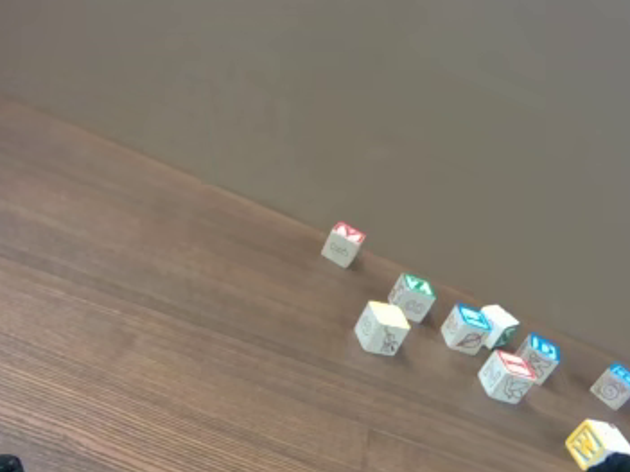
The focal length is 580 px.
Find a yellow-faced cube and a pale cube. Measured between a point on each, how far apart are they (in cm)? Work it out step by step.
Yellow-faced cube: pixel (596, 440), depth: about 44.6 cm
Pale cube: pixel (381, 325), depth: about 45.9 cm
Offset across the image: about 18.7 cm
Depth offset = 45.9 - 44.6 = 1.3 cm
Straight-line distance = sqrt(offset across the image^2 + depth offset^2) = sqrt(18.7^2 + 1.3^2) = 18.7 cm
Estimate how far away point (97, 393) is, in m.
0.322
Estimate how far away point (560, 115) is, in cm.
56.0
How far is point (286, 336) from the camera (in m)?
0.441
